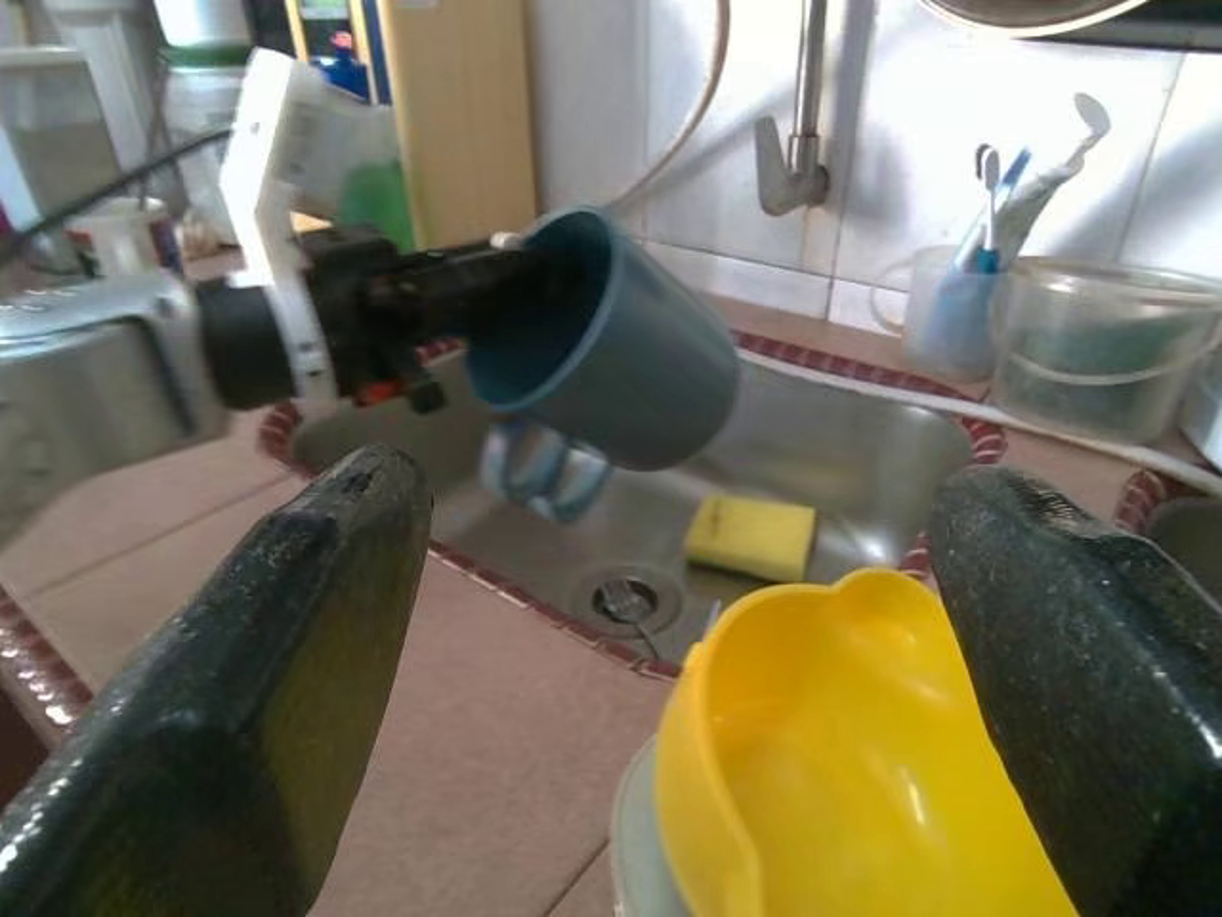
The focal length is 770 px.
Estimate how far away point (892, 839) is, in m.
0.202
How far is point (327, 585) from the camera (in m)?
0.068
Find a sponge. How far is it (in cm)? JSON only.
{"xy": [760, 539], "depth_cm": 60.6}
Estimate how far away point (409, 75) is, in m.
0.602
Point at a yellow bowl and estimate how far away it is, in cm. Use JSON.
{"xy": [833, 784], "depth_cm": 21.3}
